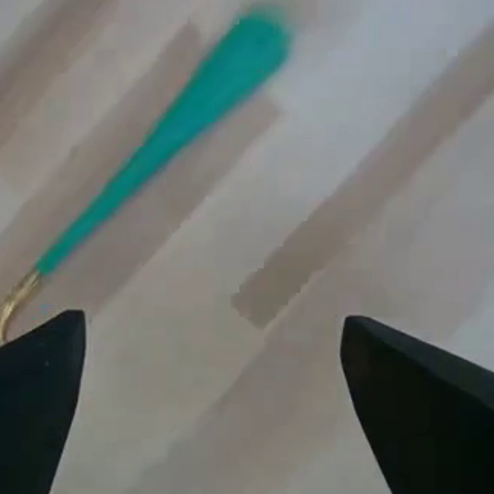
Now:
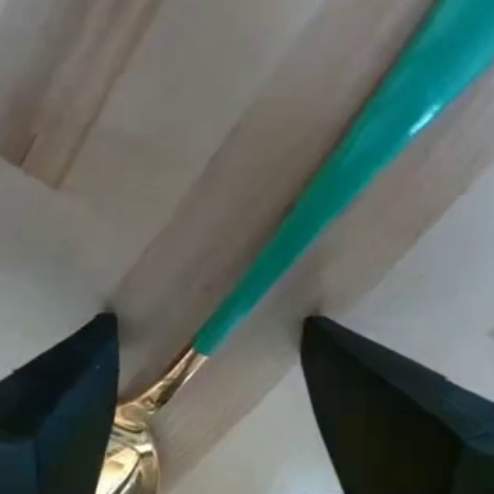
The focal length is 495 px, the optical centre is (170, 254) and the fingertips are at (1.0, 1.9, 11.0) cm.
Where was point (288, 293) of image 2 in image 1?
[100, 244]
